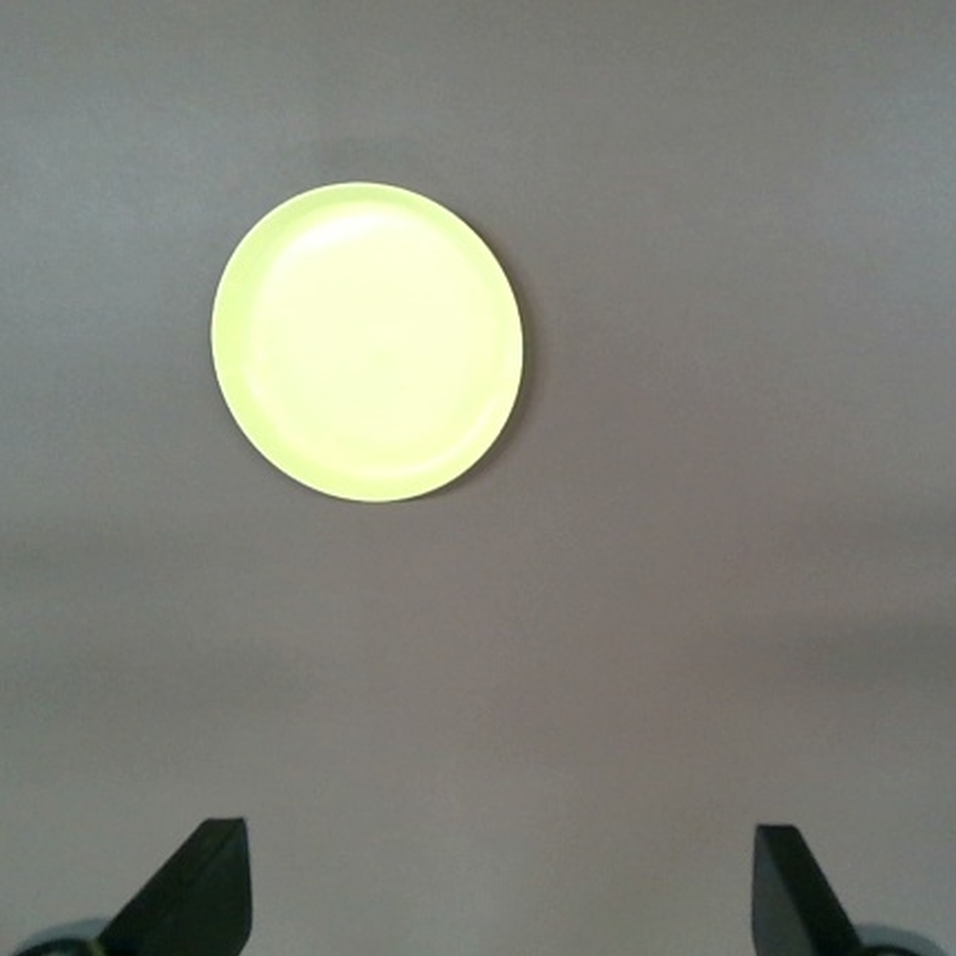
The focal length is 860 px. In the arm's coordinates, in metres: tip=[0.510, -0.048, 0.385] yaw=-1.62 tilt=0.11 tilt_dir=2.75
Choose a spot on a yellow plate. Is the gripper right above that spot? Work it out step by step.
Yellow plate: pixel (368, 330)
Where the gripper would land: (567, 493)
Gap right in the picture ~ -0.120 m
Gap up in the picture ~ 0.102 m
Picture right, in the arm's axes = (cos(yaw), sin(yaw)) = (cos(-1.62), sin(-1.62)) = (-0.049, -0.999)
Picture up, in the arm's axes = (-sin(yaw), cos(yaw)) = (0.999, -0.049)
Move = gap right * picture right + gap up * picture up = -0.120 * (-0.049, -0.999) + 0.102 * (0.999, -0.049) = (0.108, 0.115) m
Target = tip + move = (0.510, -0.048) + (0.108, 0.115) = (0.618, 0.067) m
Length of the move = sqrt(0.108**2 + 0.115**2) = 0.158 m
Lined up (within 0.02 m)? 0.158 >= 0.02, so no
